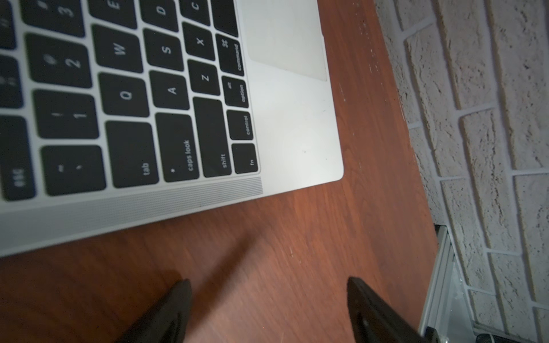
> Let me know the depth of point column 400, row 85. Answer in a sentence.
Point column 400, row 85 appears at a camera distance of 34.8 cm.
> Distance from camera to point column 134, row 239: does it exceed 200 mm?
nope
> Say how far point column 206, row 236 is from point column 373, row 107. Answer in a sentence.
The direct distance between point column 206, row 236 and point column 373, row 107 works out to 25.6 cm.
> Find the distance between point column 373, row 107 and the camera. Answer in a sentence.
Point column 373, row 107 appears at a camera distance of 25.6 cm.
